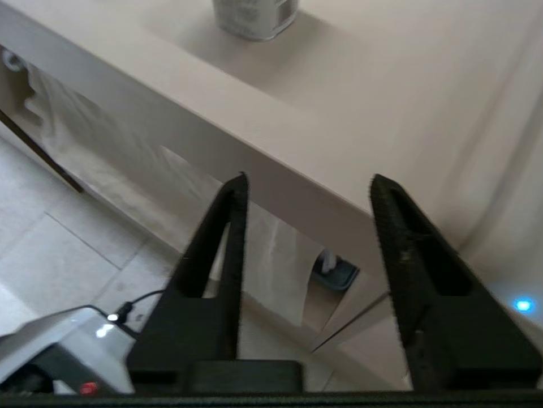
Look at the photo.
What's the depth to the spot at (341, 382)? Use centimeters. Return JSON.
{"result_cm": 93.6}
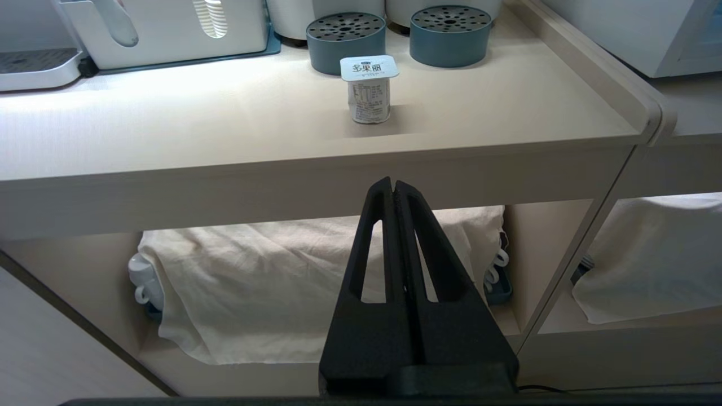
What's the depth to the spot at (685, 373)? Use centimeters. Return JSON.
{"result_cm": 97.1}
